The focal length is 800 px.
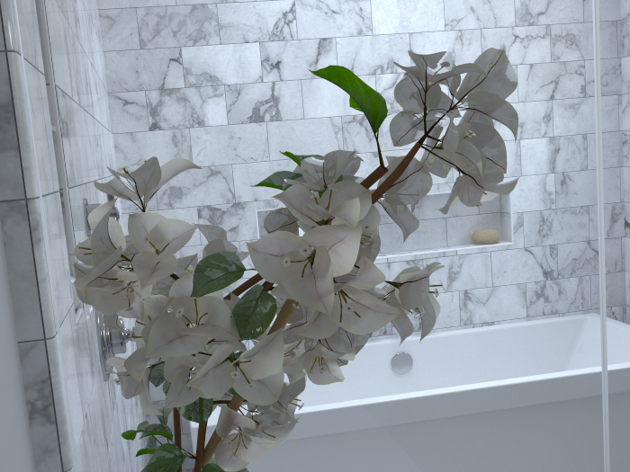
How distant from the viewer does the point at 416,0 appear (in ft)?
18.5

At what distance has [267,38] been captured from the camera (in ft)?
18.8

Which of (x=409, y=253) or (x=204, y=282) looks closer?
(x=204, y=282)

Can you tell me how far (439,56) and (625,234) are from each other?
4809 millimetres

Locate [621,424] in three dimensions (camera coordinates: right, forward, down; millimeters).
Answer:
(1470, 3823, 907)

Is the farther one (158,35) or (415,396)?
(158,35)

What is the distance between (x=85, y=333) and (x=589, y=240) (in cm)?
306

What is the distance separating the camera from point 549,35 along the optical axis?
5448 millimetres

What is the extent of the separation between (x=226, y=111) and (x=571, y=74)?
234cm

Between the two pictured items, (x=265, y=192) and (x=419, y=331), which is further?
(x=265, y=192)

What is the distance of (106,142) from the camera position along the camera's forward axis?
5.22 metres

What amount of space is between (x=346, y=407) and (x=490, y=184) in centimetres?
378

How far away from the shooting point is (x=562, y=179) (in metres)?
5.13

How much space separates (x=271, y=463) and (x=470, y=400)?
1.10 metres

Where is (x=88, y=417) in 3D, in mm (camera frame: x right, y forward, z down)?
(-1052, 3648, 844)

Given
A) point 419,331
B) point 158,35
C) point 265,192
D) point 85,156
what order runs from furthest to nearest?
point 158,35
point 265,192
point 419,331
point 85,156

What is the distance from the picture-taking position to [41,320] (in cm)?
91

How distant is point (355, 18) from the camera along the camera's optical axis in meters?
5.69

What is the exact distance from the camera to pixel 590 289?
15.9 ft

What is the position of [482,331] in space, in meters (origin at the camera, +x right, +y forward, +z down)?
(1.01, 4.80, 0.57)

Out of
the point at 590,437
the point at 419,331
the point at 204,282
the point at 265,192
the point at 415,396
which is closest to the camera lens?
the point at 204,282

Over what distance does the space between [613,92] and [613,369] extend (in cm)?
214

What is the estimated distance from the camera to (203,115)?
567 cm
